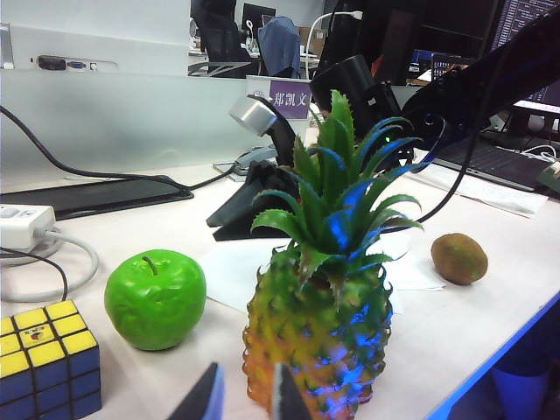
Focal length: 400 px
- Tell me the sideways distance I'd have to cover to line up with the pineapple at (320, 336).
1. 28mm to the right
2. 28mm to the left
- 1
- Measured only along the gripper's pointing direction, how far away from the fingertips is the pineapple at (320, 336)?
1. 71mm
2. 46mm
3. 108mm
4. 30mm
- 3
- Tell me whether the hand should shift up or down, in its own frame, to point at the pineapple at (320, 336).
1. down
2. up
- 1
